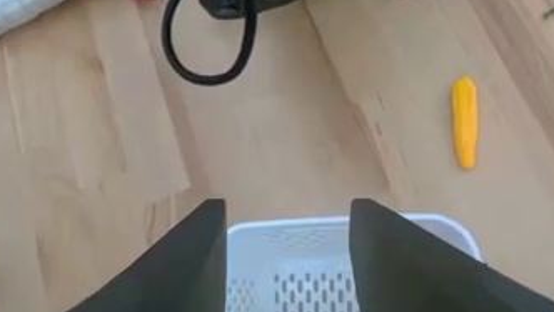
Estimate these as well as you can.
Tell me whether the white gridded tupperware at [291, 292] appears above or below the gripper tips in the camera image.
In the camera image, the white gridded tupperware at [291, 292] is below the gripper tips.

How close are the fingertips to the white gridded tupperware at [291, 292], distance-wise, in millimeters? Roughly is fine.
290 mm from the fingertips.

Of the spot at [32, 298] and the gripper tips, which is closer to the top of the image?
The gripper tips are closer to the top edge than the spot at [32, 298].

